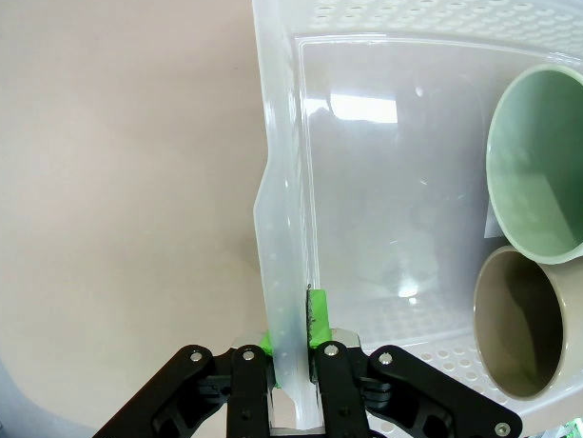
1. please estimate depth for the spot at pixel <576, 275>
Measure in inches. Reply in plain English.
The distance from the camera to the spot at pixel <576, 275> is 5.1 inches.
2. Is distance camera to the spot at pixel <441, 359> smaller than 4.3 inches?
no
3. The spot at pixel <355, 305> is how far from the spot at pixel <576, 275> (inches)? Reply in plain English.
The vector from the spot at pixel <576, 275> to the spot at pixel <355, 305> has a length of 5.7 inches.
4. quick q: the spot at pixel <139, 401> farther from cam than the spot at pixel <478, 133>?
no
5. how far away is the spot at pixel <212, 426> from the camera in this shot
Measure in inches. Reply in plain English.
From the viewpoint of this photo, the spot at pixel <212, 426> is 11.5 inches away.
6. please estimate depth for the spot at pixel <437, 118>
Measure in inches. Reply in plain English.
From the lens, the spot at pixel <437, 118> is about 7.3 inches away.
7. What's the range from the camera to the spot at pixel <355, 305> (inches)? Reply in plain English.
The z-distance from the camera to the spot at pixel <355, 305> is 9.0 inches.
